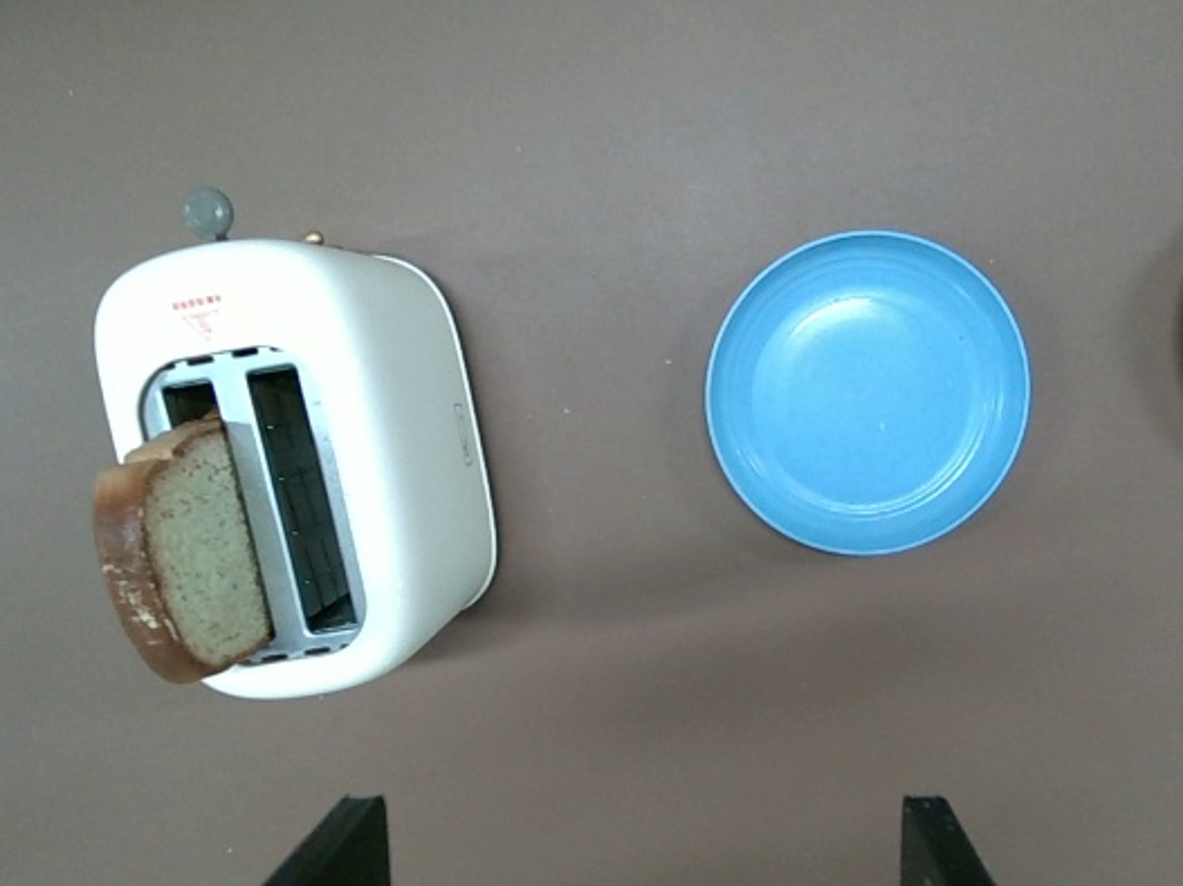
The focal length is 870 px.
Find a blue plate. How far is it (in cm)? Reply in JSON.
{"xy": [867, 375], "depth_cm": 55.1}
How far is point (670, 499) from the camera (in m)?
0.572
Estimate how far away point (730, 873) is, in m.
0.613
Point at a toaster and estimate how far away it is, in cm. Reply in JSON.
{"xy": [324, 351], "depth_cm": 40.2}
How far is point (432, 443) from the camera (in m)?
0.475
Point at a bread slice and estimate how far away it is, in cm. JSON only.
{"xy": [169, 519], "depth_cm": 36.0}
